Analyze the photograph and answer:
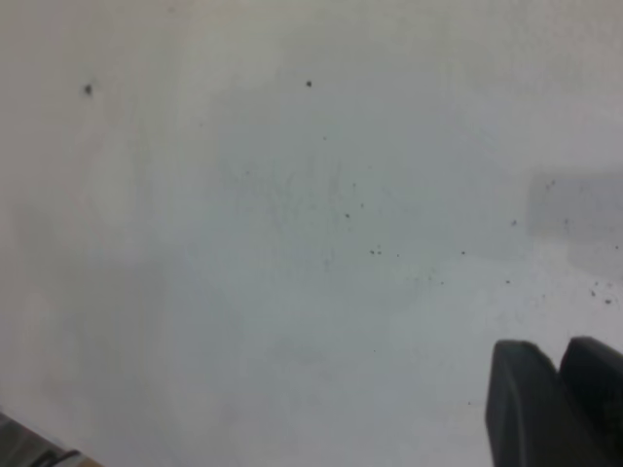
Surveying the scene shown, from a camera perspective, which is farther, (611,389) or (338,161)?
(338,161)

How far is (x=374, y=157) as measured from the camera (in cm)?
20.3

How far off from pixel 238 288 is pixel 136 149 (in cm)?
7.5

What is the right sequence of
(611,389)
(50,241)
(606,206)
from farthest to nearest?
(50,241) → (606,206) → (611,389)

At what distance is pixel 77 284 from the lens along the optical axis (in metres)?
0.31

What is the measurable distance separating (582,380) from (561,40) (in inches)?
3.96

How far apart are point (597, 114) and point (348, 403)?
0.481 feet

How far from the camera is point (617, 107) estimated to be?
0.531ft

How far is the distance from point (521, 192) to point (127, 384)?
0.23m

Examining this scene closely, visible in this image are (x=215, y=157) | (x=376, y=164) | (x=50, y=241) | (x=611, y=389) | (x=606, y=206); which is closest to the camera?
(x=611, y=389)

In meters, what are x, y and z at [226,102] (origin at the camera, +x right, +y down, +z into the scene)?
(-0.030, -0.052, 0.226)

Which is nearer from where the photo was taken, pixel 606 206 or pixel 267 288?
pixel 606 206

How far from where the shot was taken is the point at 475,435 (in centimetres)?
22.2

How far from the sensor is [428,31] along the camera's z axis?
0.589ft

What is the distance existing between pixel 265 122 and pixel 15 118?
0.15 meters

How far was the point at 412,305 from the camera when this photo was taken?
0.22 meters

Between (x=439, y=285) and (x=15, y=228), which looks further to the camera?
(x=15, y=228)

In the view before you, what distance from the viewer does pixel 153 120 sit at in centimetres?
24.7

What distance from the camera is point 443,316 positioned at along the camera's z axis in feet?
0.69

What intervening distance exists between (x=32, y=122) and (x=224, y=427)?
0.17 m

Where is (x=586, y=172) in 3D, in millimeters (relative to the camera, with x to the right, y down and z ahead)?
(80, -19, 171)

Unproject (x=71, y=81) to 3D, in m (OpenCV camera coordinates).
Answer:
(-0.103, -0.069, 0.262)

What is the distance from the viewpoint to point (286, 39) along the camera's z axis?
204 millimetres
